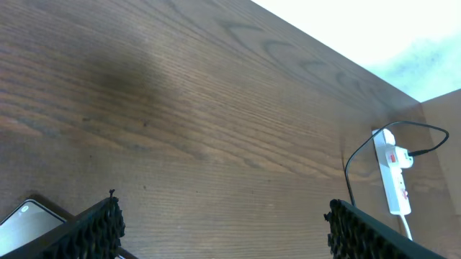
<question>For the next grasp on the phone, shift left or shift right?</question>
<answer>left</answer>
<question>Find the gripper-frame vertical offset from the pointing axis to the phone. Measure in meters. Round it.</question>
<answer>down by 0.08 m</answer>
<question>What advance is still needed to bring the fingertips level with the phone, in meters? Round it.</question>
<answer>about 0.07 m</answer>
